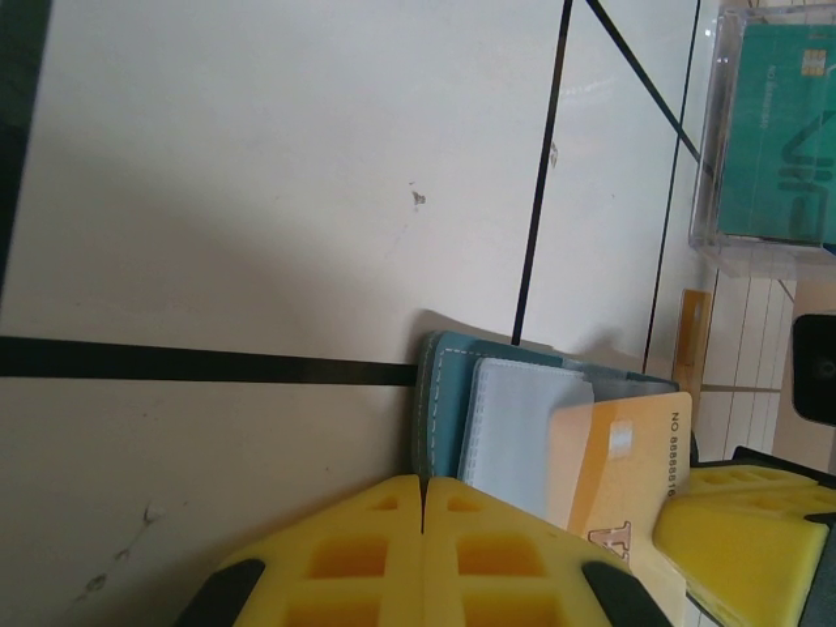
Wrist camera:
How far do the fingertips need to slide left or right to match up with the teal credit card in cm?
right 14.1 centimetres
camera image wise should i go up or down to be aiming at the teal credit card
up
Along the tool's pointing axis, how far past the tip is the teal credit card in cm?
about 13.5 centimetres
